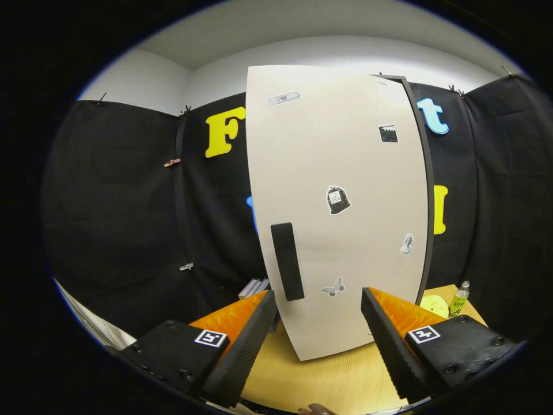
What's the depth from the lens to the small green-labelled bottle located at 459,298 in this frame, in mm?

349

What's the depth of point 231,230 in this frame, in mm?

943

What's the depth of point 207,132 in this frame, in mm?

914

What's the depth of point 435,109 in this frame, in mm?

594

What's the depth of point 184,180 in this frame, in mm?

958

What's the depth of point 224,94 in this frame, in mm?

874

